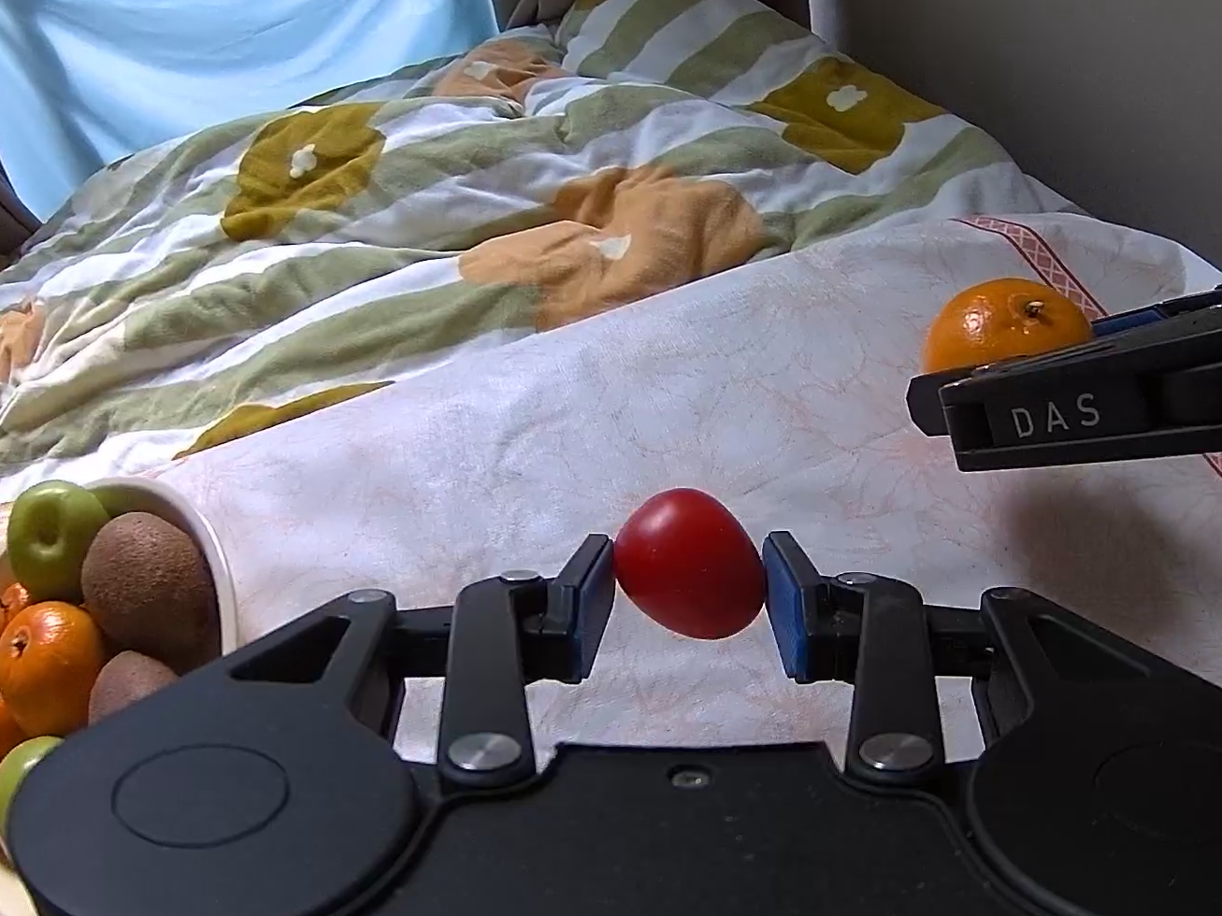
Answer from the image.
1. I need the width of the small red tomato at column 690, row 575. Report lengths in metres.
approximately 0.034 m
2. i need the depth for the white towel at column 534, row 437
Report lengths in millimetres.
approximately 269 mm
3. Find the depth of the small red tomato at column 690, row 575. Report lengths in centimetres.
approximately 13.6 cm
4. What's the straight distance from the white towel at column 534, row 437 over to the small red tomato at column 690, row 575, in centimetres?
approximately 14.7 cm
